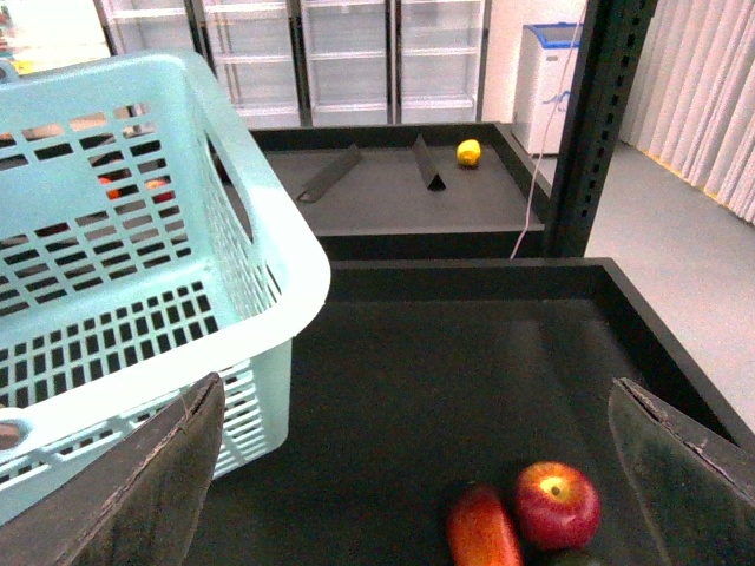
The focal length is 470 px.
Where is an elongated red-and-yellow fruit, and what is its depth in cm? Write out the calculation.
Pixel: (483, 532)
Edge pixels: (447, 537), (511, 522)
Apparent size = sqrt((511 - 447)^2 + (537 - 522)^2) = 66 px
Actual size: about 6.2 cm
Distance from the camera = focal length * actual size / apparent size = 470 * 6.2 / 66 = 44.2 cm
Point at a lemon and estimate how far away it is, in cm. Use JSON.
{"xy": [471, 152], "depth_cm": 127.0}
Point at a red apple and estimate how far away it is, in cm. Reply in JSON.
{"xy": [557, 506], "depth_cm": 43.3}
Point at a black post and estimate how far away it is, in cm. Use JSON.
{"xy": [596, 118], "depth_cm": 65.9}
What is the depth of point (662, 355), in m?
0.608
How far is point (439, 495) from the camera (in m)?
0.489
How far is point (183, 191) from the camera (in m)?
0.399
